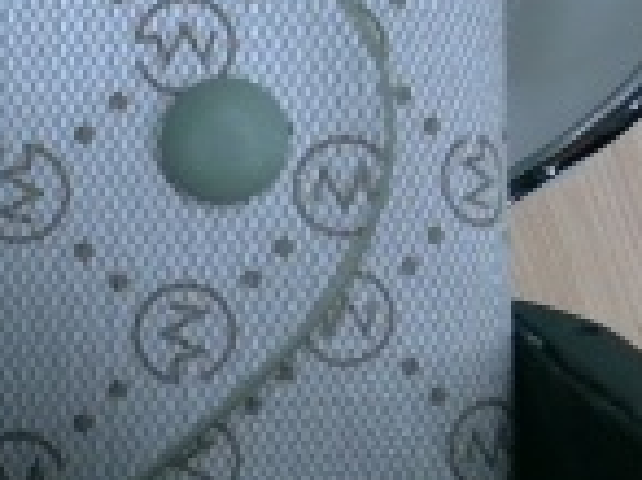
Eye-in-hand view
Looking at the spot at (146, 98) and the spot at (565, 120), the one further back is the spot at (565, 120).
The grey patterned pouch at (185, 194) sits 0.08m from the camera.
Seen from the camera, the spot at (41, 438) lies at a depth of 0.08m.
The camera's distance to the spot at (617, 364) comes out to 0.09m.
The estimated depth of the spot at (181, 373) from the camera is 0.08m.
The 3D distance between the spot at (565, 120) and the grey patterned pouch at (185, 194) comes to 0.08m.
From the look of it, the spot at (224, 316) is 0.08m from the camera.
